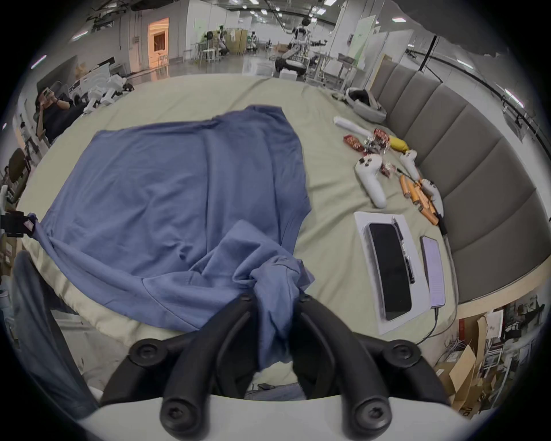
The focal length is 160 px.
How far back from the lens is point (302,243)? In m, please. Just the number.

0.221

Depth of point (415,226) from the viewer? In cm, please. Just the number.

28.7

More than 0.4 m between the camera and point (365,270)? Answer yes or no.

No

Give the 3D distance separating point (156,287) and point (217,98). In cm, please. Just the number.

55.5

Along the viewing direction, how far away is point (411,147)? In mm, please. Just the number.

440

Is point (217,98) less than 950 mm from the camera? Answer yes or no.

Yes

